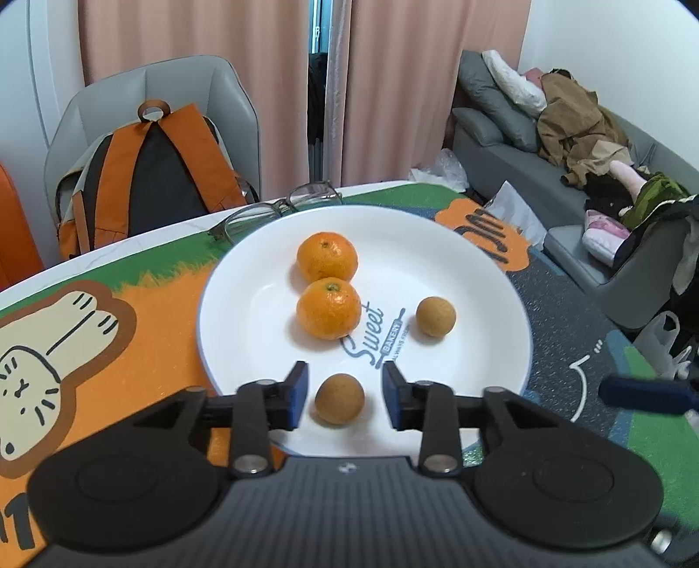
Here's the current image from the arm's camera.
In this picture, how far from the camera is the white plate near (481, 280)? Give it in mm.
About 224 mm from the camera.

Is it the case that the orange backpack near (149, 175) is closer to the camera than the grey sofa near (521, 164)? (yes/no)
Yes.

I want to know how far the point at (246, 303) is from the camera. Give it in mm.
Close to 203 mm.

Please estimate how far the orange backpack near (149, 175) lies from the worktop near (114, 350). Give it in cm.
Approximately 37.7 cm.

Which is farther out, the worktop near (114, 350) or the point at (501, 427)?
Probably the worktop near (114, 350).

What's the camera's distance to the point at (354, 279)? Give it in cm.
Estimated at 24.6 cm.

